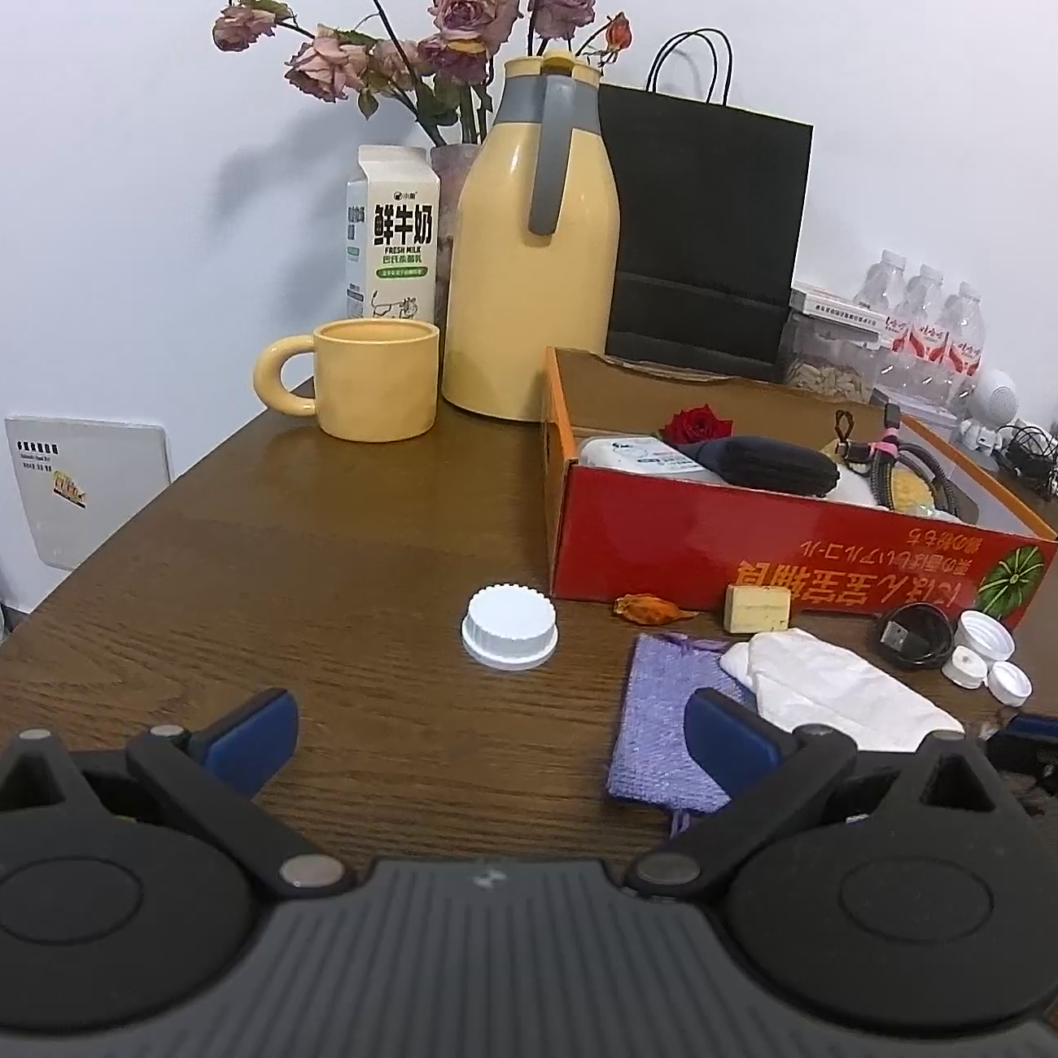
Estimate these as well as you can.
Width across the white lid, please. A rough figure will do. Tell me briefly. 0.04 m or so.
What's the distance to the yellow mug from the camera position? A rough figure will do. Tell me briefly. Roughly 0.41 m from the viewpoint.
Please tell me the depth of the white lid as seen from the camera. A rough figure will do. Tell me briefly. It's roughly 0.25 m from the lens.
